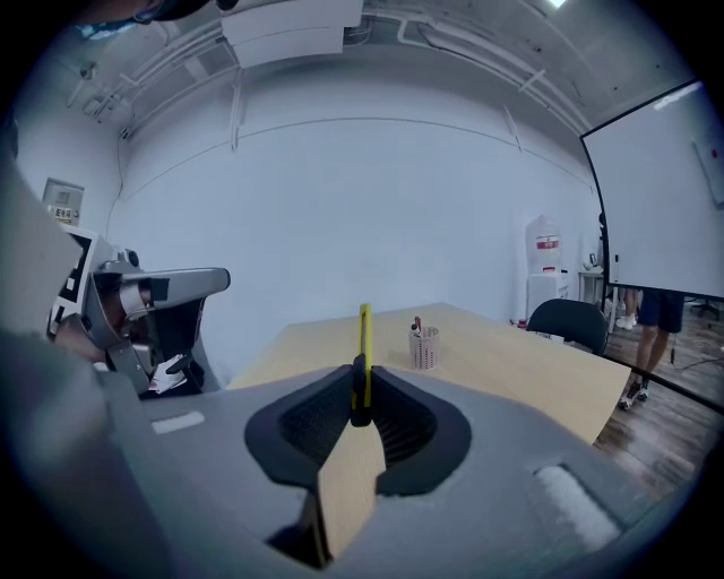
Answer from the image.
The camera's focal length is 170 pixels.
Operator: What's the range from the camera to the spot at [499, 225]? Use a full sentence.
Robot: The estimated depth of the spot at [499, 225] from the camera is 103.8 centimeters.
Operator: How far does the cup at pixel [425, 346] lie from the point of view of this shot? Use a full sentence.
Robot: In camera coordinates, the cup at pixel [425, 346] has a depth of 38.8 centimeters.
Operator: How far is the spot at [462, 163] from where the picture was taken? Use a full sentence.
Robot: In camera coordinates, the spot at [462, 163] has a depth of 96.8 centimeters.
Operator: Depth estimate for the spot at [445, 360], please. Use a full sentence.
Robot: Looking through the camera, the spot at [445, 360] is about 42.9 centimeters away.
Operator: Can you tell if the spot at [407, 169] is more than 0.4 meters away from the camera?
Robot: Yes
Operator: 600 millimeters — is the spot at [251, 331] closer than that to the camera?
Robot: No
